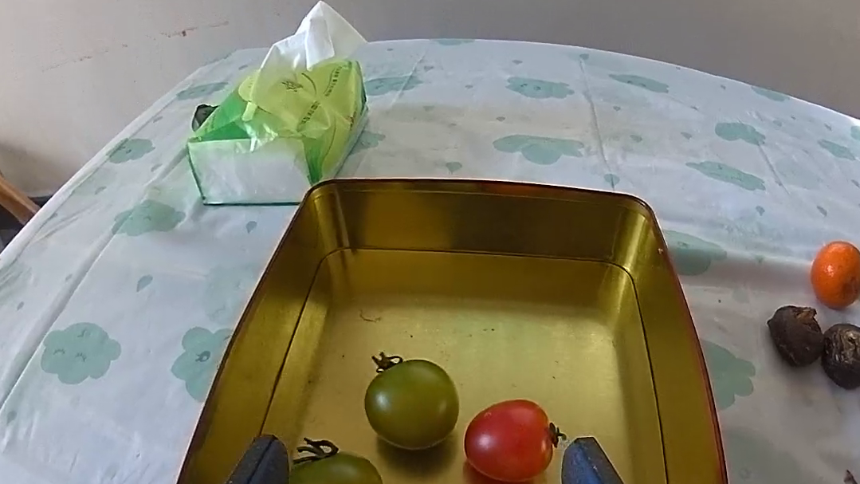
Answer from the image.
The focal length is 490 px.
check: width of the green tomato seen at (410, 401) < 1.6 cm?
no

How far is the green tomato seen at (410, 401) from me, looking through this camera (cm)? A rough figure will do. Digits only.
18

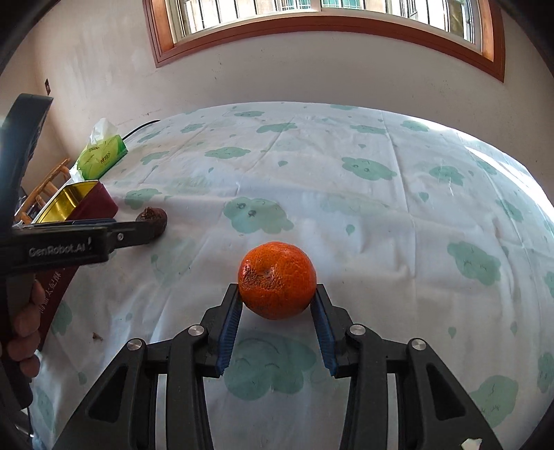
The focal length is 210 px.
check: width of the tangerine < 7 cm?
yes

How far is the dark wrinkled fruit from me, looking through this camera (cm)? A rough figure will do. Digits only.
18

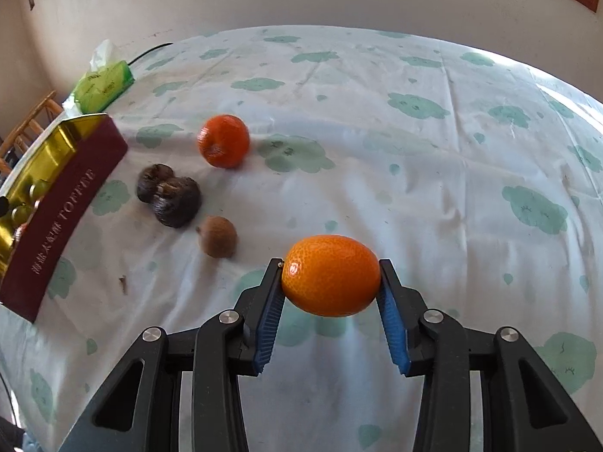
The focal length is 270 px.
check: width of the small orange seen at (329, 272) < 9 cm?
yes

How far is the small orange seen at (329, 272) from me, looking through this camera (cm)? A rough figure will do. Digits only.
10

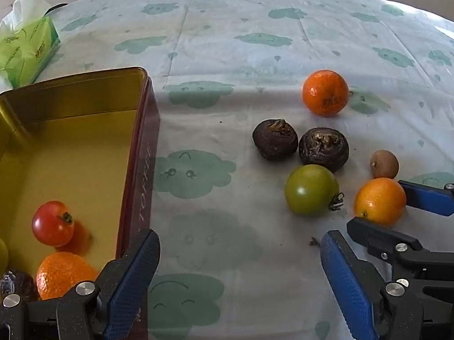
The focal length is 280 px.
How far is the green tomato seen at (310, 187) from me, looking through this camera (cm)? A rough figure will do. Digits only.
16

